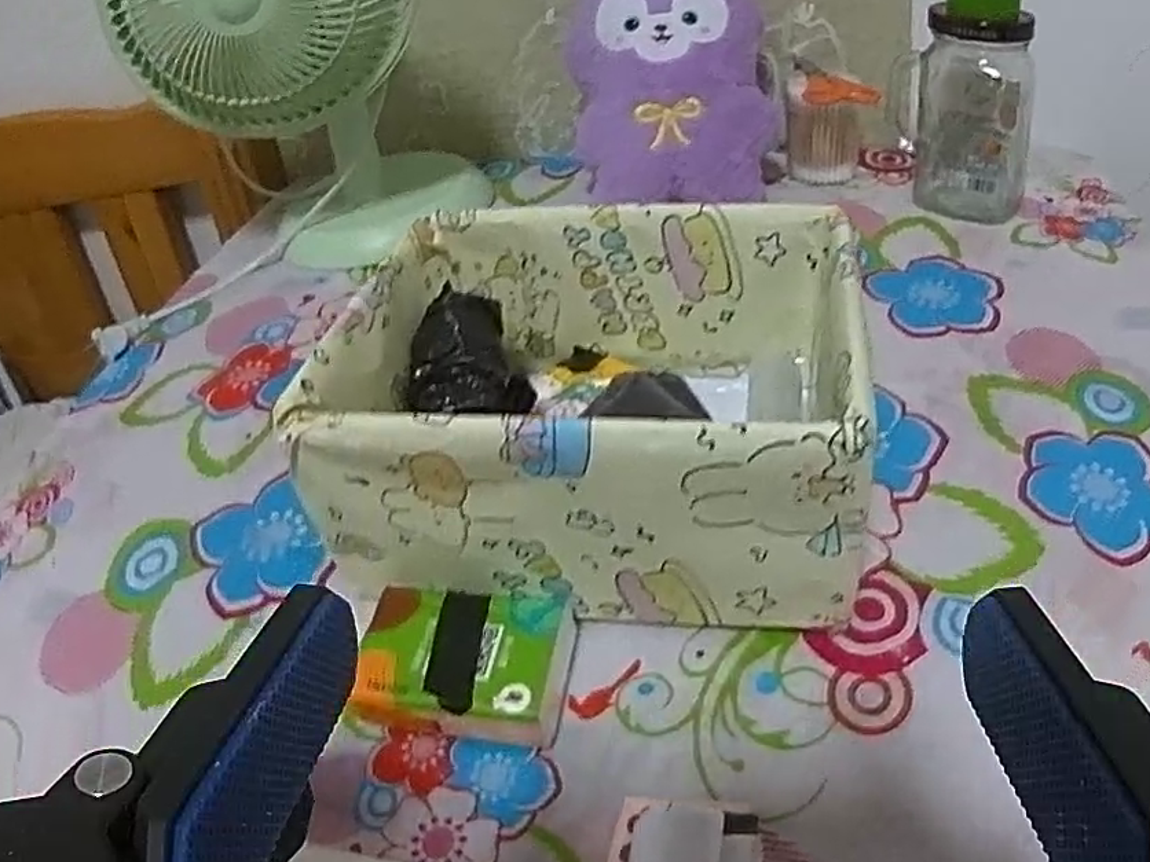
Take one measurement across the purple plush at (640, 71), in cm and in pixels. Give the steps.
Real size ≈ 12.9 cm
Opposite edges: (572, 79), (758, 59)
Size in pixels = √((758 − 572)² + (79 − 59)²) = 187 px
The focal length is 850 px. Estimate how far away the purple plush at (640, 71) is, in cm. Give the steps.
Distance = focal length × real size / size in pixels = 850 × 12.9 / 187 = 58.6 cm
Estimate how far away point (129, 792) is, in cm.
6.5
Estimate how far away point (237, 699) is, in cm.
8.2
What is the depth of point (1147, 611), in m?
0.28
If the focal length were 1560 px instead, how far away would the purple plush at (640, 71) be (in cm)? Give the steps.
Distance = focal length × real size / size in pixels = 1560 × 12.9 / 187 = 107.6 cm
